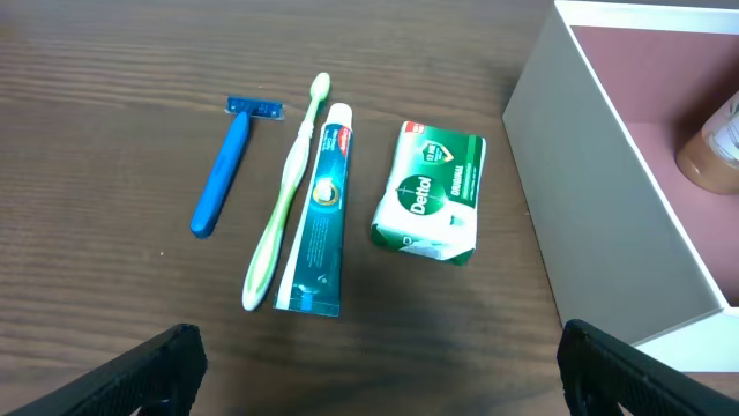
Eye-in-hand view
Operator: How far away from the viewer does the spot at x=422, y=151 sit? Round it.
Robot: 23 centimeters or so.
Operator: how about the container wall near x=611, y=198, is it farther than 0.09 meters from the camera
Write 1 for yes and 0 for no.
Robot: 1
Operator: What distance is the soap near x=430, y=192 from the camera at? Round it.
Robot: That's 21 centimeters.
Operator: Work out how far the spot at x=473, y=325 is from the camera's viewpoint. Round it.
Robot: Around 20 centimeters.
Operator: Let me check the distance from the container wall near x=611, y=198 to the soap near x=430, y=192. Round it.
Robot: roughly 9 centimeters
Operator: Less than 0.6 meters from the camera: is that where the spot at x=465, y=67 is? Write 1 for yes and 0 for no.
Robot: 1
